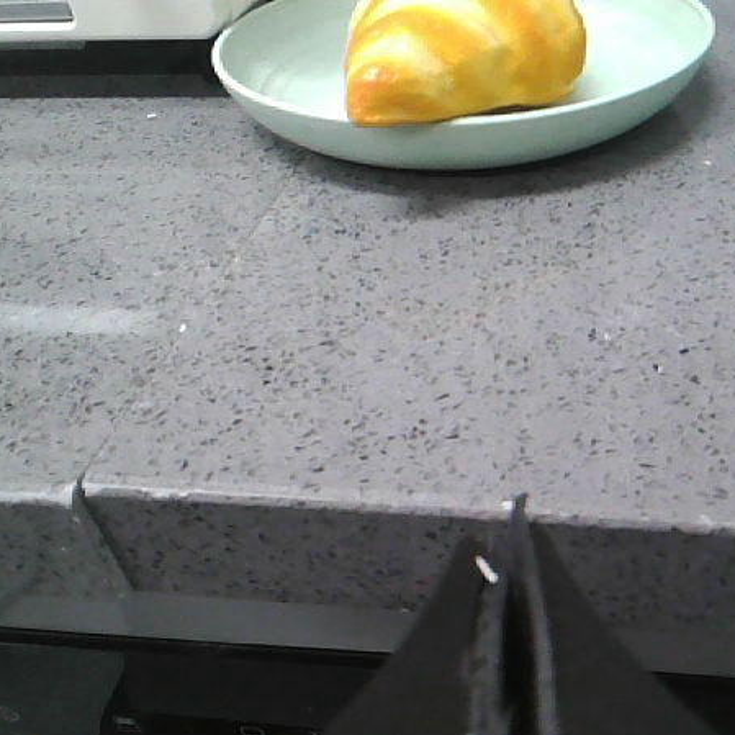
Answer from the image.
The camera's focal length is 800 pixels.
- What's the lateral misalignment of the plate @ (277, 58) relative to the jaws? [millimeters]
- 96 mm left
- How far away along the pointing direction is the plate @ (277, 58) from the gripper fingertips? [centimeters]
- 27.4 cm
